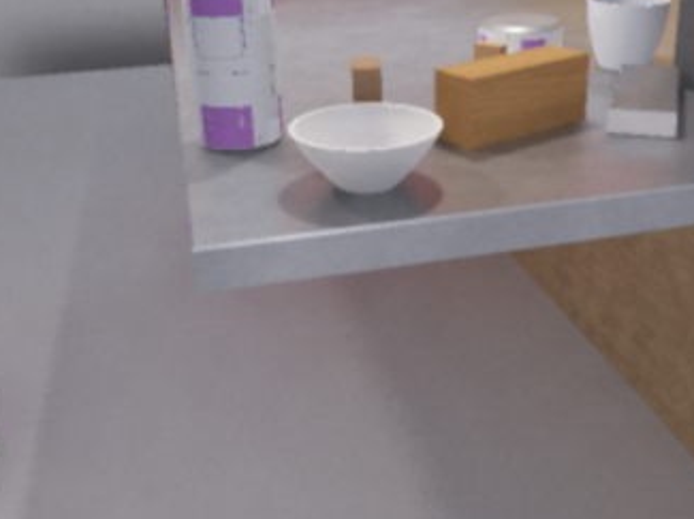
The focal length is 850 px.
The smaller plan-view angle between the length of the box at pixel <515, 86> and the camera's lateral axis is 33 degrees.
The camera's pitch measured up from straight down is 64 degrees.
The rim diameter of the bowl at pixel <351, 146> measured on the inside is 9.4cm.
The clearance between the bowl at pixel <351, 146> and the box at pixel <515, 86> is 4.3cm.
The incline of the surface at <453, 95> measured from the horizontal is 90 degrees.
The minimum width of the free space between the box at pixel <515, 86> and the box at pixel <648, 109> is 1.9cm.
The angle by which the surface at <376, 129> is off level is 54 degrees.
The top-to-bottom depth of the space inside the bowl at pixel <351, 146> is 3.3cm.
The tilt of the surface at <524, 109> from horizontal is 90 degrees.
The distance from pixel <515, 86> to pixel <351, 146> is 13.3cm.
